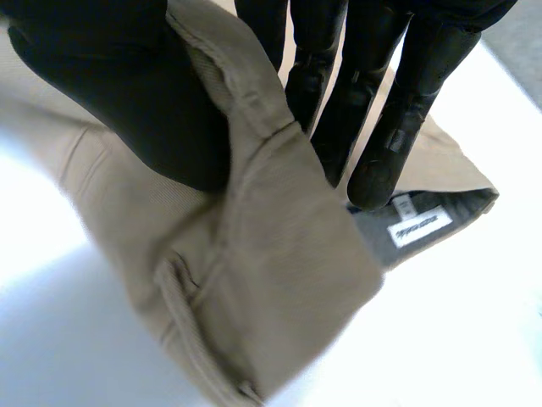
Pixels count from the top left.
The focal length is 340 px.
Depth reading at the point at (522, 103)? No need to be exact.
55 cm
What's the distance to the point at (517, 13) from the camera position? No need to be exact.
53 cm
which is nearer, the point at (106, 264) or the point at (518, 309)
the point at (106, 264)
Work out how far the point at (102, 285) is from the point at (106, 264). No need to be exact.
1 cm
